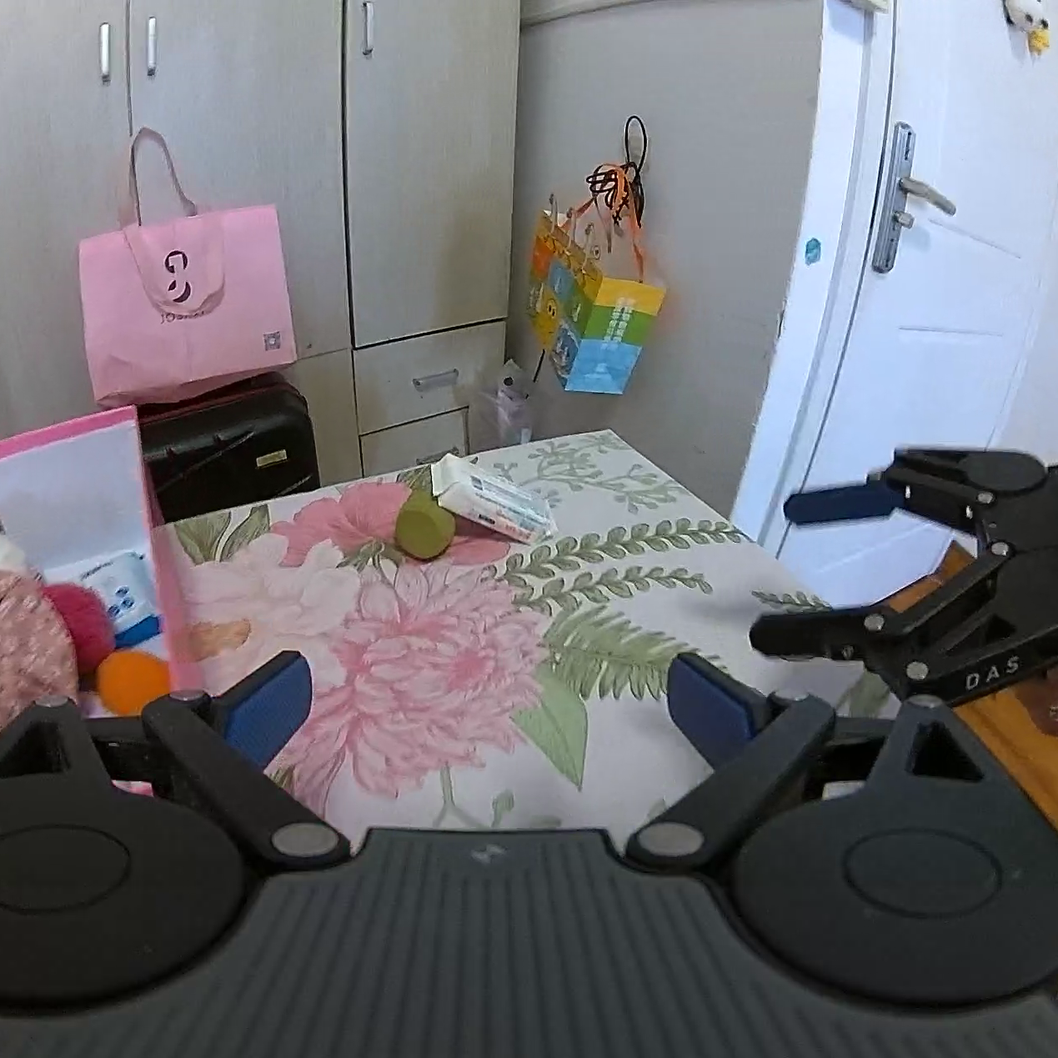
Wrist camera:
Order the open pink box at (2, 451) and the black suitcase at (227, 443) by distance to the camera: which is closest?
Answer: The open pink box.
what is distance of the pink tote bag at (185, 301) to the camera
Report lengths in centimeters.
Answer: Around 79 centimeters.
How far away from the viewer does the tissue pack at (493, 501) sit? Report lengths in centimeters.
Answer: Around 41 centimeters.
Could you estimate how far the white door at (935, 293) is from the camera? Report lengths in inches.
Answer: Around 30 inches.
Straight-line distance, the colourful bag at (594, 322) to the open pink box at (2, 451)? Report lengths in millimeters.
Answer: Around 743 millimeters.
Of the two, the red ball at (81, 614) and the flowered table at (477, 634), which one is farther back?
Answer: The flowered table.
